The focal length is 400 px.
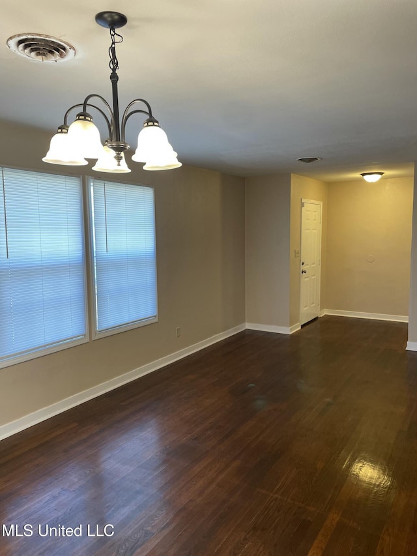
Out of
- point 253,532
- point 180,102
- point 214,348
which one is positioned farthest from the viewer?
point 214,348

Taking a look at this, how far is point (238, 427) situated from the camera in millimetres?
3104

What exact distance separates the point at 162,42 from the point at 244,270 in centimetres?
461

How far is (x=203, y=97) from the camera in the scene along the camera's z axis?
8.02 feet

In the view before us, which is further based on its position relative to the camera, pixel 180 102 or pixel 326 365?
pixel 326 365

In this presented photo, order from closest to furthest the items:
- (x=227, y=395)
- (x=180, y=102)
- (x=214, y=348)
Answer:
(x=180, y=102) → (x=227, y=395) → (x=214, y=348)

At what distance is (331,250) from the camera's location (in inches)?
279

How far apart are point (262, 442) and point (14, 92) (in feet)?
9.20

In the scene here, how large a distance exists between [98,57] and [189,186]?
3031 mm

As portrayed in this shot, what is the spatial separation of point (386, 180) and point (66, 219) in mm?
5244

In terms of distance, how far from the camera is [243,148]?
3.94 meters

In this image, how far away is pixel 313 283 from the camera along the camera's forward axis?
6.71 meters

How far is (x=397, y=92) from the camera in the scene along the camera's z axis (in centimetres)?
241

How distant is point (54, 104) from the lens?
8.41 ft

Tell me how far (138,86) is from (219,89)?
465mm

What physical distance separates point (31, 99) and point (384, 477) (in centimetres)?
319

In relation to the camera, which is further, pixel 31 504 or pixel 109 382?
pixel 109 382

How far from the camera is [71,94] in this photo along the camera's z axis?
238 cm

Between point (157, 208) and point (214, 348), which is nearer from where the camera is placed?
point (157, 208)

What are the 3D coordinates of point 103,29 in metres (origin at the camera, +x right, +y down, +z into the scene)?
(-0.43, -1.03, 1.64)

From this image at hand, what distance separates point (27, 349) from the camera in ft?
10.3

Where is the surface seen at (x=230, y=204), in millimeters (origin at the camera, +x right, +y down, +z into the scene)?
(316, -1057, 5742)

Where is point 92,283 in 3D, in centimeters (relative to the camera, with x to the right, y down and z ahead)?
(-107, 5, 368)
